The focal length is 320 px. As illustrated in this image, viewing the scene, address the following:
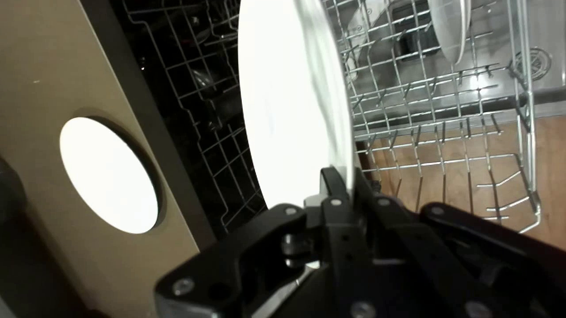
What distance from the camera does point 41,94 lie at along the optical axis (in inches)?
20.19

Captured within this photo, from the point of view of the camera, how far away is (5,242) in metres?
0.791

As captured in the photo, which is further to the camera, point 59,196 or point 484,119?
point 59,196

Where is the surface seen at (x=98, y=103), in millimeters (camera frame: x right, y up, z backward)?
(-262, 80, -456)

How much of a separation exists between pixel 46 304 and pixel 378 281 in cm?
108.3

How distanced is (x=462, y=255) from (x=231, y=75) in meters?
0.676

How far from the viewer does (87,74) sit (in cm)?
43.8

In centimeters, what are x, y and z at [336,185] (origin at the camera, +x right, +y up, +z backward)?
(2.3, -1.2, -14.7)

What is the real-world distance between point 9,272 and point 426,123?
1020mm

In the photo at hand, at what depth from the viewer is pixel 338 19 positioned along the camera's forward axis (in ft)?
1.897

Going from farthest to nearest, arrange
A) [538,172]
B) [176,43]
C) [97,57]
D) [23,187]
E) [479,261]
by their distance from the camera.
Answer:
1. [538,172]
2. [23,187]
3. [176,43]
4. [97,57]
5. [479,261]

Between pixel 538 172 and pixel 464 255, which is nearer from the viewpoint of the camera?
pixel 464 255

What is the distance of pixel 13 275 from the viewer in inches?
31.74

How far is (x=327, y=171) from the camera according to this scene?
16.2 centimetres

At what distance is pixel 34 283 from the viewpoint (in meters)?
0.839

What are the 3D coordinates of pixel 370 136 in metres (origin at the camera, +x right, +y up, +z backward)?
(0.169, 0.046, -0.640)

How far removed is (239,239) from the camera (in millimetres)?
104

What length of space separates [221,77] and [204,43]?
7.7 cm

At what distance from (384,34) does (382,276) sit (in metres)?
0.559

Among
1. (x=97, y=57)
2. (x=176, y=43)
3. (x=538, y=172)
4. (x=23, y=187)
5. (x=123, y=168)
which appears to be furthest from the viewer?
(x=538, y=172)

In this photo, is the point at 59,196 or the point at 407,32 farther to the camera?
the point at 59,196

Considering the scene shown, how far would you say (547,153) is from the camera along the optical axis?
103.7 centimetres

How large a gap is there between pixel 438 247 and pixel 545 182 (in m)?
1.282
